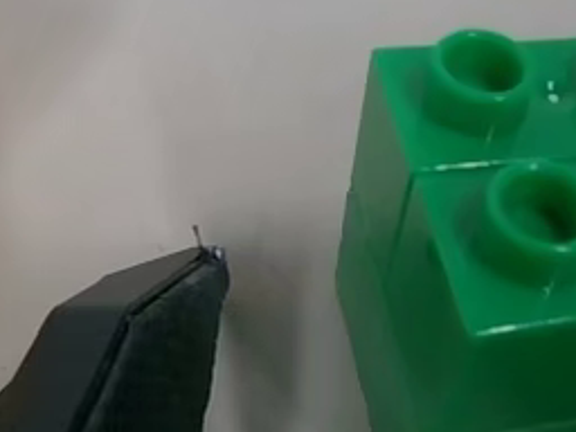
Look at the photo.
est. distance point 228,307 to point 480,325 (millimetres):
45
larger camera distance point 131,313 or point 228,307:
point 228,307
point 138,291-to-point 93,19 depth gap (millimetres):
46
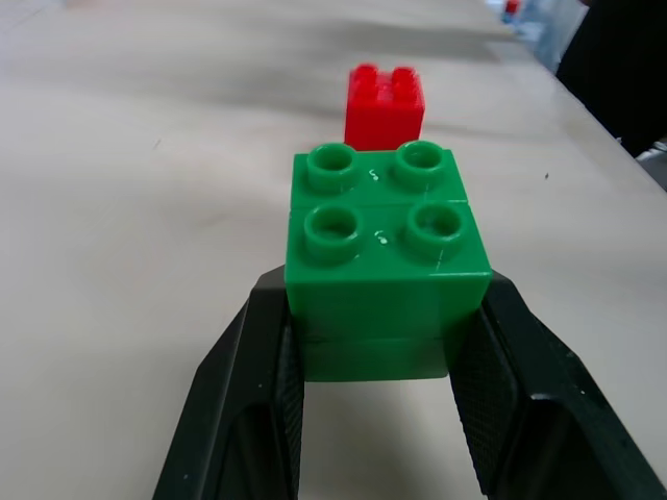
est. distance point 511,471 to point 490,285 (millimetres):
31
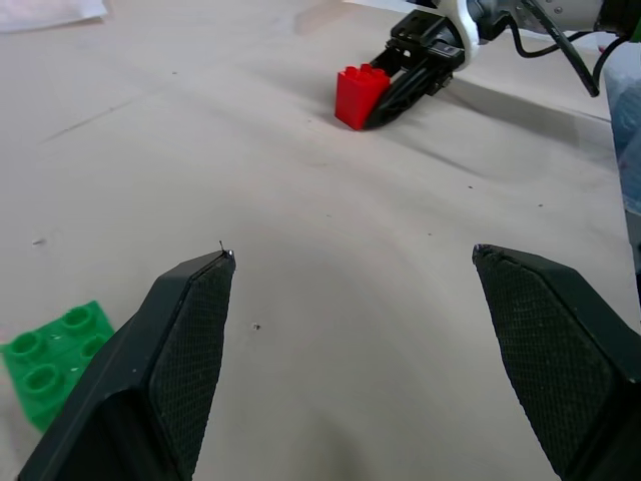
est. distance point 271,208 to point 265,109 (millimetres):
120
